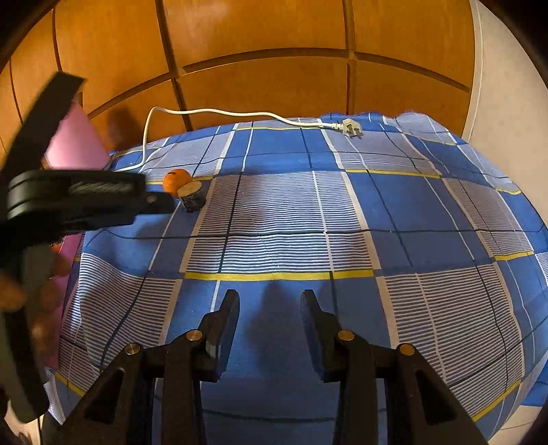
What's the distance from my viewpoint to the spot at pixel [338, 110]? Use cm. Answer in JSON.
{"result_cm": 38.7}
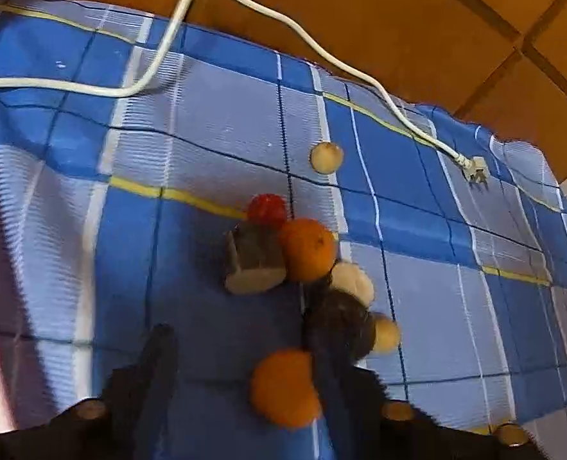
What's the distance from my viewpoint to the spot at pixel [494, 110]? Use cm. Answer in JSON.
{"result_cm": 49.6}
